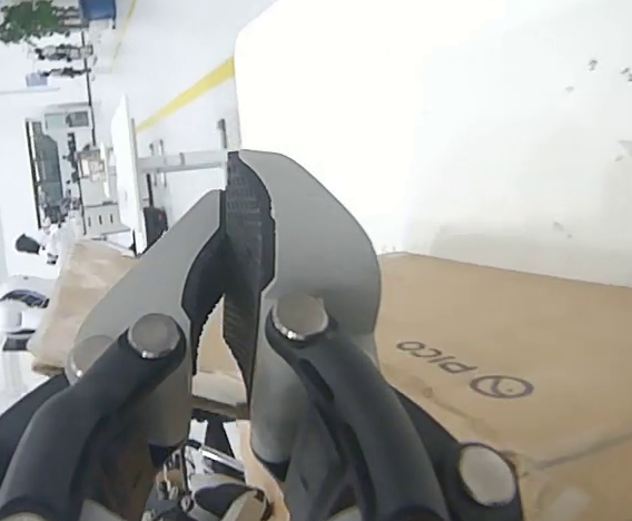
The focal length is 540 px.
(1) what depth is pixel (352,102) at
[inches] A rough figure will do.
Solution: about 20 inches
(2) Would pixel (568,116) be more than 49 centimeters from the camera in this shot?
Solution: no
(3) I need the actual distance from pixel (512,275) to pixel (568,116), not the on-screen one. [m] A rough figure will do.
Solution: about 0.10 meters
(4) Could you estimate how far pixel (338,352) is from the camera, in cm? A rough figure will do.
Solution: about 8 centimeters
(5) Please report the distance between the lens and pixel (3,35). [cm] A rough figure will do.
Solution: about 527 centimeters
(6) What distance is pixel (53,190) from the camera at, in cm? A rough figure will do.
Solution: about 582 centimeters
